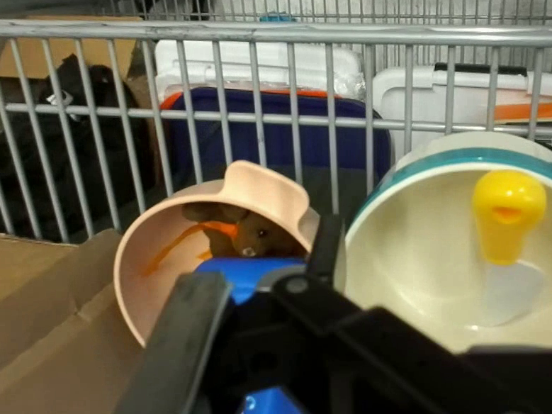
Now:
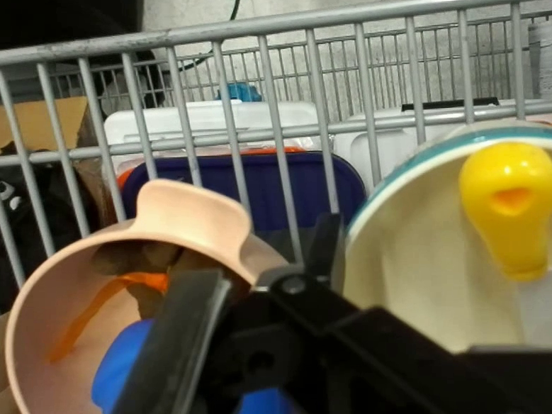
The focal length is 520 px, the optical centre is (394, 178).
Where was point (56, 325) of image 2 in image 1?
[149, 251]
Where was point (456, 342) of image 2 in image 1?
[452, 306]
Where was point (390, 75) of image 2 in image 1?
[427, 26]
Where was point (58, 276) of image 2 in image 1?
[157, 219]
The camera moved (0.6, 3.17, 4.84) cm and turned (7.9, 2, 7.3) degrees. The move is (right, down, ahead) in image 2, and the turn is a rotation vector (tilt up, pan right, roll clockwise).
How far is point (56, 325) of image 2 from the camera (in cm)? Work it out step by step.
Match in image 1: (149, 251)
Lens distortion: small
Corrected for the turn = (149, 251) rotated by (-7.9, -2, -7.3) degrees = (134, 362)
Disparity in x = 134 - 56 = 78 px
Pixels from centre = 134 - 394 = -260 px
Depth = (focal length * move right - pixels from centre * move ahead) / disparity = (520 * 0.6 - (-260) * 4.84) / 78 = (312 - (-1258.4)) / 78 = 1570.4 / 78 = 20.1 cm
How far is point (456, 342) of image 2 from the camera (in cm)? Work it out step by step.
Match in image 1: (452, 306)
Lens distortion: small
Corrected for the turn = (452, 306) rotated by (-7.9, -2, -7.3) degrees = (457, 377)
Disparity in y = 377 - 342 = 35 px
Pixels from centre = 377 - 178 = 199 px
Depth = (focal length * move down - pixels from centre * move ahead) / disparity = (520 * 3.17 - 199 * 4.84) / 35 = (1648.4 - 963.16) / 35 = 685.24 / 35 = 19.6 cm
